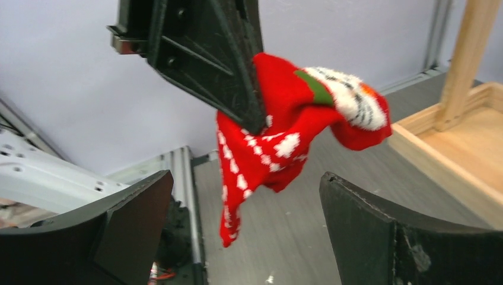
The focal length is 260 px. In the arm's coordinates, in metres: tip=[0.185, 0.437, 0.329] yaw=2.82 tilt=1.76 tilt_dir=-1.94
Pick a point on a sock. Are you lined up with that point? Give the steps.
Sock: at (267, 148)
Spot straight below the gripper: (244, 179)
Offset right in the picture ≈ 0.018 m
Offset up in the picture ≈ 0.004 m
Picture right, in the arm's axes = (cos(yaw), sin(yaw)) = (cos(2.82), sin(2.82)) = (-0.949, 0.316)
Picture up, in the arm's axes = (-sin(yaw), cos(yaw)) = (-0.316, -0.949)
Move = offset right × picture right + offset up × picture up = 0.018 × (-0.949, 0.316) + 0.004 × (-0.316, -0.949) = (-0.018, 0.002) m
Target = tip + move = (0.185, 0.437) + (-0.018, 0.002) = (0.167, 0.439) m
Distance to move = √((-0.018)² + 0.002²) = 0.018 m
Lined up (within 0.02 m)? 0.018 < 0.02, so yes
